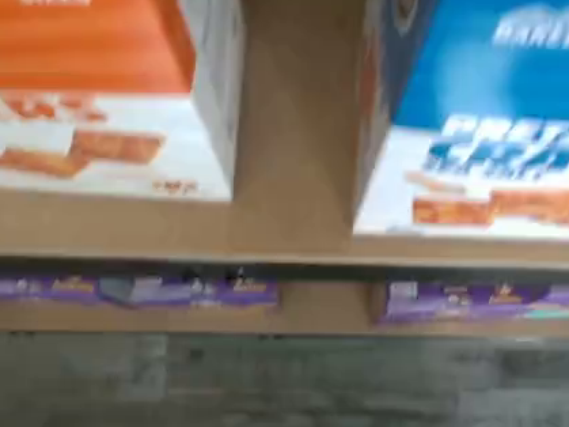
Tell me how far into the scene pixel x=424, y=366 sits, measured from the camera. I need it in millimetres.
1033

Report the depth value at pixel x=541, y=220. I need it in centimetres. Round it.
29

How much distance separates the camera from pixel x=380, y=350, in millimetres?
1038

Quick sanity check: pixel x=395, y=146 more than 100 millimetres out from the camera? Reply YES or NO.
YES

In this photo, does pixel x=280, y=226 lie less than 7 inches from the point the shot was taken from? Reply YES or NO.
NO

